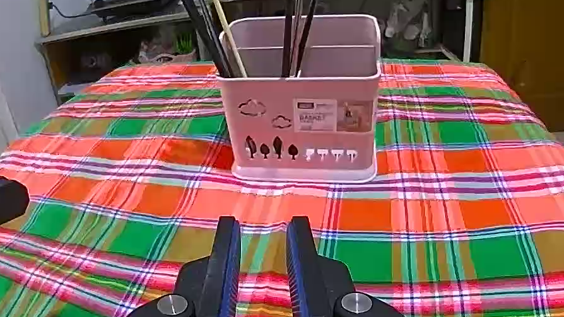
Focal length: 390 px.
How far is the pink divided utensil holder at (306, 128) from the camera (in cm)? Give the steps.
Physical span ~ 14.0 cm
Edge pixels: (222, 98), (376, 98)
Span in the image = 376 - 222 = 154 px
Distance from the camera = focal length * physical span / span in the image = 390 * 14.0 / 154 = 35.5 cm
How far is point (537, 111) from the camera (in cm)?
157.1
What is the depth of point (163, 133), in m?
0.482
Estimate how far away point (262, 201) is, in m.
0.359
